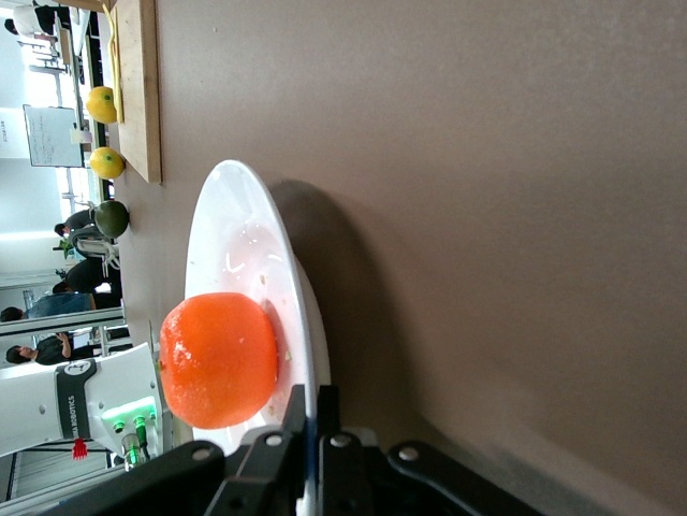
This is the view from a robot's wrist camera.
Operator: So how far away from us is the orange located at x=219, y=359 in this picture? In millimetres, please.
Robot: It's roughly 205 millimetres from the lens.
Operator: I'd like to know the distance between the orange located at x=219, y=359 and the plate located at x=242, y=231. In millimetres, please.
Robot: I'd say 80 millimetres.
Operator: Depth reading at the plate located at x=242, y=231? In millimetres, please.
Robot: Its depth is about 250 millimetres.
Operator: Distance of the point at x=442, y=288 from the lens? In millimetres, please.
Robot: It's 132 millimetres away.
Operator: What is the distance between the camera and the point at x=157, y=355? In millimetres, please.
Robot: 731 millimetres, roughly.
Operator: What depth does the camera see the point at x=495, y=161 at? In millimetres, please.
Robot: Estimated at 111 millimetres.
